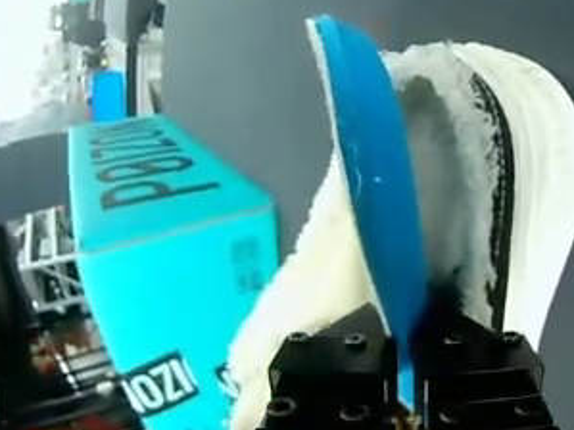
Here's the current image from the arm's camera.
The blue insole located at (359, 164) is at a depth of 95 millimeters.
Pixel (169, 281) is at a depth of 283 millimeters.
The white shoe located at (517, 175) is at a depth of 102 millimeters.
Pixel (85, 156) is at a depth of 413 millimeters.
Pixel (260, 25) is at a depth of 286 millimeters.
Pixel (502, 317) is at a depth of 109 millimeters.
